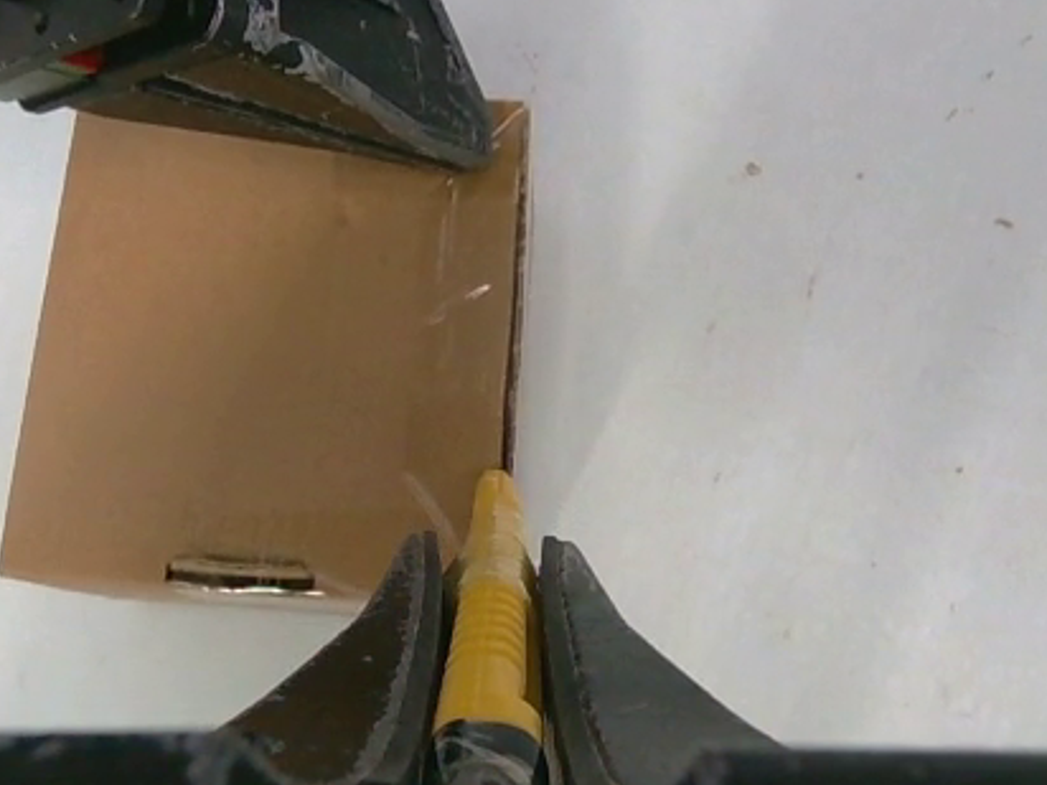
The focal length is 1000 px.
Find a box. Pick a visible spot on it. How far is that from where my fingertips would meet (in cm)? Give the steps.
Where the fingertips would meet: pixel (496, 566), depth ~ 14.9 cm
Box: pixel (280, 334), depth ~ 20.8 cm
Forward = object depth - fingertip depth = 20.8 - 14.9 = 5.9 cm
Right of the fingertips ~ -4.6 cm
Down from the fingertips ~ -4.2 cm
Total distance = sqrt(forward**2 + right**2 + down**2) = sqrt(5.9**2 + (-4.6)**2 + (-4.2)**2) = 8.6 cm
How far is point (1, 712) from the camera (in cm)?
25.9
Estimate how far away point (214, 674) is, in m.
0.257
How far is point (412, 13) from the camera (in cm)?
18.7
